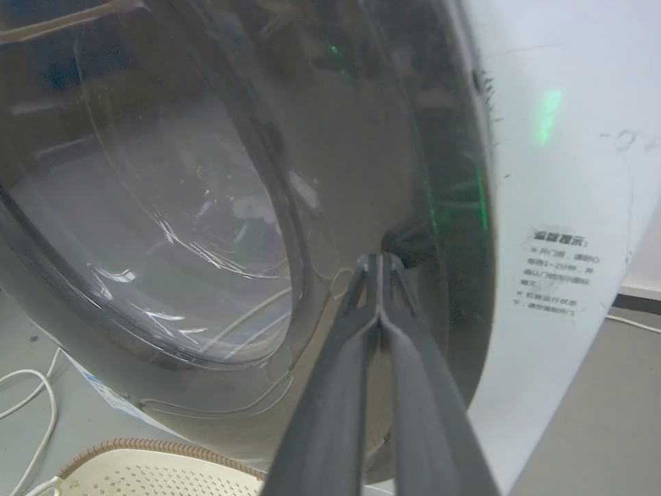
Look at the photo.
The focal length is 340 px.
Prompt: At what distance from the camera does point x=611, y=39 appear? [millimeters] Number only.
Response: 96

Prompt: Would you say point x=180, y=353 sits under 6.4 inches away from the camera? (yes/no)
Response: No.

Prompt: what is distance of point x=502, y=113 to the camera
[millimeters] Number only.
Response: 123

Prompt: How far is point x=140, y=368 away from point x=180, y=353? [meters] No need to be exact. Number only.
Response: 0.04

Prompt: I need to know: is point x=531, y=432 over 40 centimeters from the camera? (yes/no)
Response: No.

